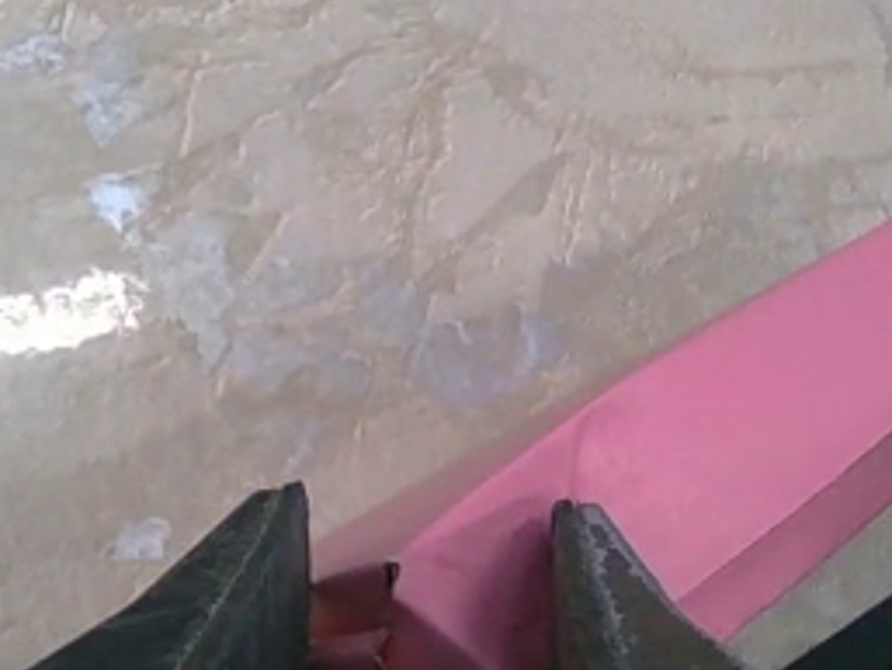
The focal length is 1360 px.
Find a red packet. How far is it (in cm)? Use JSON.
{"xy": [751, 446], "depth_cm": 16.3}
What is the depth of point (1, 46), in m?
0.210
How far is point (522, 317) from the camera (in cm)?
25.6
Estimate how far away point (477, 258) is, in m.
0.254
